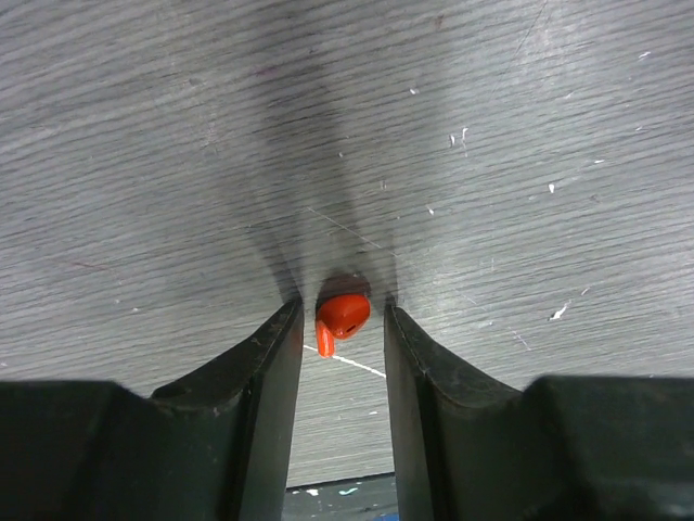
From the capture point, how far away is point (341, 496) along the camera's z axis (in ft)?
0.849

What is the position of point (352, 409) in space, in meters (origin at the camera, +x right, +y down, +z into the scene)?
(0.003, 0.068, 0.195)

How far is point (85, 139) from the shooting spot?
0.345 feet

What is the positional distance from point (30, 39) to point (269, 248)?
7.4 cm

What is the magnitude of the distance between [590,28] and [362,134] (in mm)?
55

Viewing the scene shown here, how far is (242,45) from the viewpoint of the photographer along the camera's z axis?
0.303 ft

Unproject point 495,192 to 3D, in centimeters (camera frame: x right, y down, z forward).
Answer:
(4.2, -2.0, 12.0)

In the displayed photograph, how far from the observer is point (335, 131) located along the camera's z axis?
0.350 ft

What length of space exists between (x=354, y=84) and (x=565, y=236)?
0.081 m

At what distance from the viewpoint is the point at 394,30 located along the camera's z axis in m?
0.092

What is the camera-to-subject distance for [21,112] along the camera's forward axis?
10.0 cm

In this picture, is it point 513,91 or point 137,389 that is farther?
point 137,389

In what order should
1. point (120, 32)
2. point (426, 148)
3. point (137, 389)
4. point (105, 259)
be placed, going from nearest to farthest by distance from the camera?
point (120, 32) → point (426, 148) → point (105, 259) → point (137, 389)

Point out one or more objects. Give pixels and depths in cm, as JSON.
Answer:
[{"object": "small red earbud", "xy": [345, 315], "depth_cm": 14.2}]

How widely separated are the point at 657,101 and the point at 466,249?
0.200 ft

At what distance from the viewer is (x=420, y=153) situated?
111mm

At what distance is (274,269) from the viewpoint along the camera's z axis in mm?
136

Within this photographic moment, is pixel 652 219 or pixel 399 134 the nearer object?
pixel 399 134
